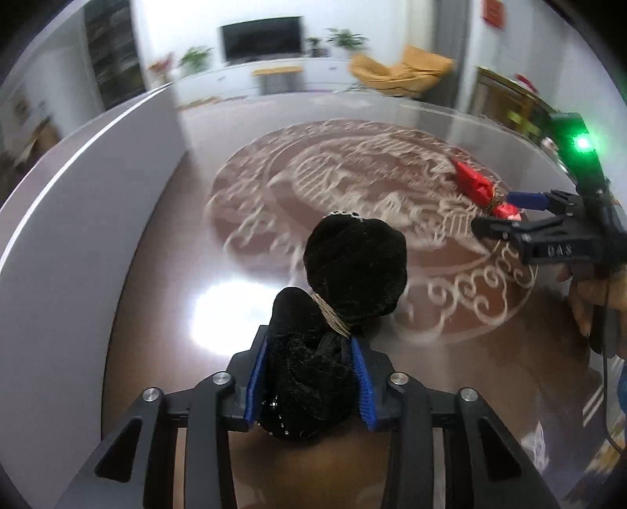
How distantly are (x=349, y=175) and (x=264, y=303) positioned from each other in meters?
0.142

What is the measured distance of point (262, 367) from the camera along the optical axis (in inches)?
3.53

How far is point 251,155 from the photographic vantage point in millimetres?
230

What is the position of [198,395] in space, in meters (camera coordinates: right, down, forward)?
(-0.035, 0.040, 0.065)

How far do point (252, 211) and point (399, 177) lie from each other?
143 mm

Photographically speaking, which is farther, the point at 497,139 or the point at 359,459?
the point at 497,139

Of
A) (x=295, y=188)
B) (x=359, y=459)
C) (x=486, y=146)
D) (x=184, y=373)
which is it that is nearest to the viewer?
(x=359, y=459)

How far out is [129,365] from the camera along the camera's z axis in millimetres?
107

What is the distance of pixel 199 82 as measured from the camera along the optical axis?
1.834 m

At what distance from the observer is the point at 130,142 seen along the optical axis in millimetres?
147

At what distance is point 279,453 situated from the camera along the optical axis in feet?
0.283

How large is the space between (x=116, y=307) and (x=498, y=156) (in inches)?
20.63

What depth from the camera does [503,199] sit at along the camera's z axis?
0.201 metres

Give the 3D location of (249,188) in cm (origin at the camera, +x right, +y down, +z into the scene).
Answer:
(-5.0, -7.0, 19.4)

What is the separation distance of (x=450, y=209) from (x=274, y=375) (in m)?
0.195

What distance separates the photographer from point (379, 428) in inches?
2.45

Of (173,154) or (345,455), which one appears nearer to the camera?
(345,455)
